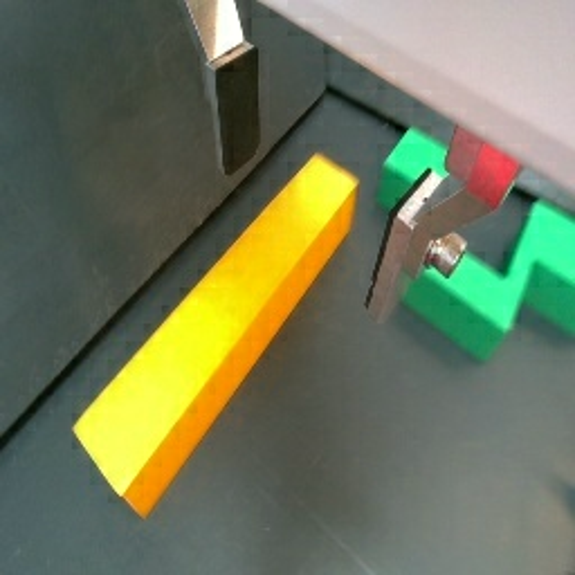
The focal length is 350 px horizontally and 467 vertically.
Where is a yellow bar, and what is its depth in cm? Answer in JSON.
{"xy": [142, 427], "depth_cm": 16.3}
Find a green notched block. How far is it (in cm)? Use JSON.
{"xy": [477, 306], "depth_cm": 20.6}
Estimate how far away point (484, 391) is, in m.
0.214
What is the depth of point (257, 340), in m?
0.207
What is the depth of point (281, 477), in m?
0.189
